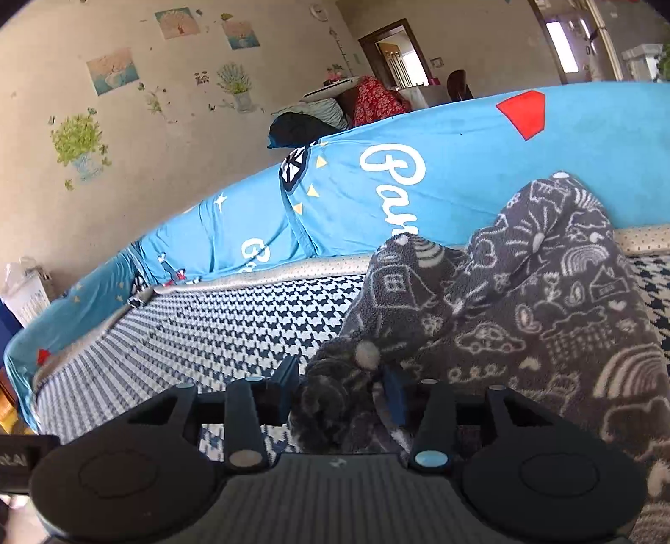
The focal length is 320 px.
In this image, the depth of the surface at (289, 257) is roughly 50 cm.
By my estimate, the wall at (137, 137) is 149 cm from the camera.
The z-distance from the camera to the surface at (133, 246) is 85 cm.
Checking the grey fleece garment at (547, 302) against the surface at (494, 244), the farther from the camera turns out to be the surface at (494, 244).
The camera's distance to the surface at (339, 185) comes out to 41 cm.
